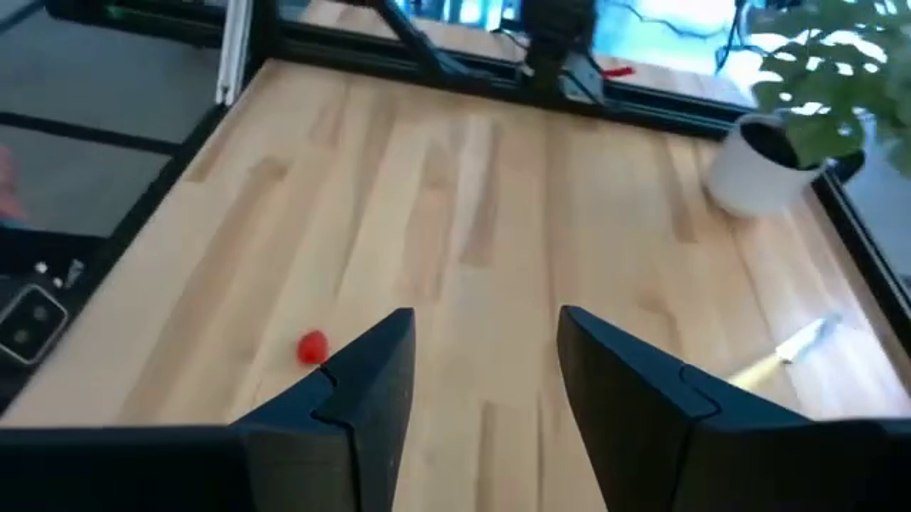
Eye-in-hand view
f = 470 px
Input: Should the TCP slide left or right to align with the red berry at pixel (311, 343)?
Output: left
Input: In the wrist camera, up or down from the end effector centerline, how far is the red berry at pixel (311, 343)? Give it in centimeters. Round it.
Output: down by 13 cm
